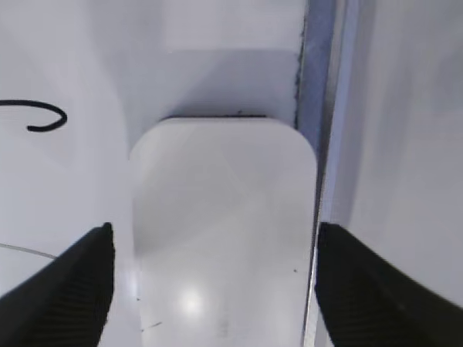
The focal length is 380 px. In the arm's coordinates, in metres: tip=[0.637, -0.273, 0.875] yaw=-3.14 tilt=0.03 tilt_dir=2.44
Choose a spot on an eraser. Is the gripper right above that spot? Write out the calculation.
Eraser: at (224, 170)
Going straight down, the gripper lands at: (213, 235)
Offset right in the picture ≈ 0.003 m
Offset up in the picture ≈ 0.023 m
Picture right, in the arm's axes = (cos(yaw), sin(yaw)) = (cos(-3.14), sin(-3.14)) = (-1.000, -0.002)
Picture up, in the arm's axes = (-sin(yaw), cos(yaw)) = (0.002, -1.000)
Move = offset right × picture right + offset up × picture up = 0.003 × (-1.000, -0.002) + 0.023 × (0.002, -1.000) = (-0.003, -0.023) m
Target = tip + move = (0.637, -0.273) + (-0.003, -0.023) = (0.634, -0.296) m
Distance to move = √((-0.003)² + (-0.023)²) = 0.023 m
Lined up (within 0.02 m)? 0.023 ≥ 0.02, so no
